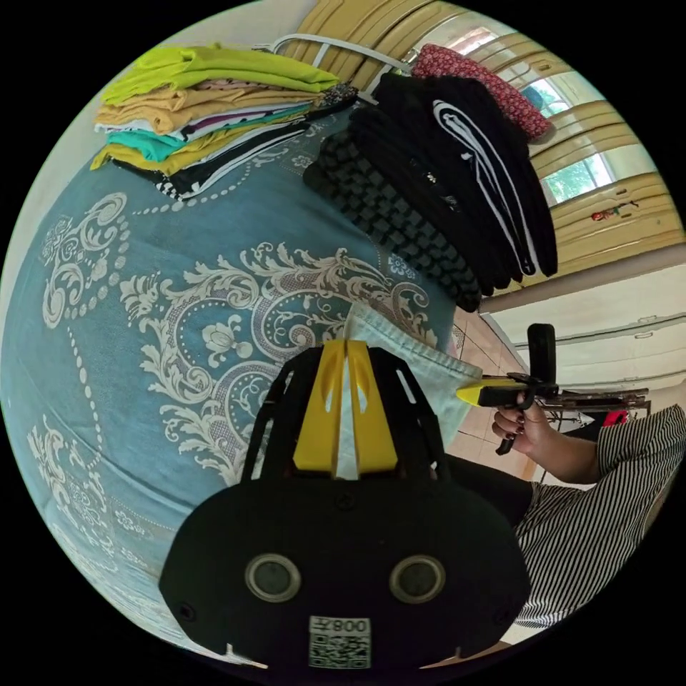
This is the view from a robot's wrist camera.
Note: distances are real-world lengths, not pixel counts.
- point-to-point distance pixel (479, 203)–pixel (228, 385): 56.4 cm.
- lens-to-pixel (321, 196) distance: 36.7 cm.
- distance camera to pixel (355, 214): 37.6 cm.
